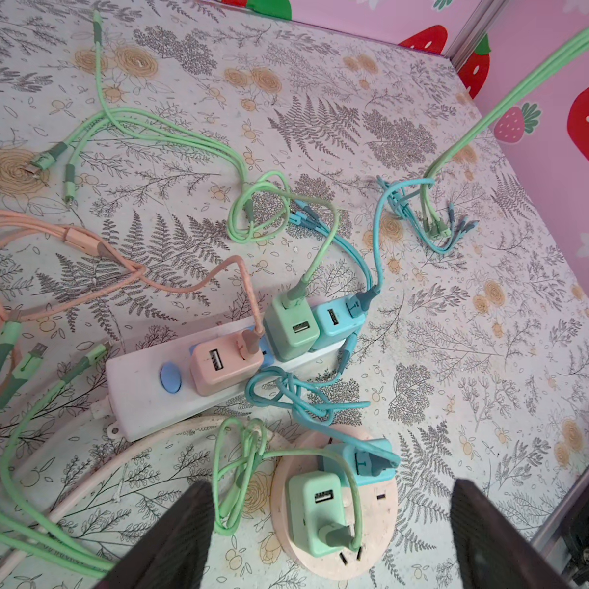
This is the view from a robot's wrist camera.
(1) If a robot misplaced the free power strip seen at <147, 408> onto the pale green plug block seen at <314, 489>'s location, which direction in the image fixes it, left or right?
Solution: left
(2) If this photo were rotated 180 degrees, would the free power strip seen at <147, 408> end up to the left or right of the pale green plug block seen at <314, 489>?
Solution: right
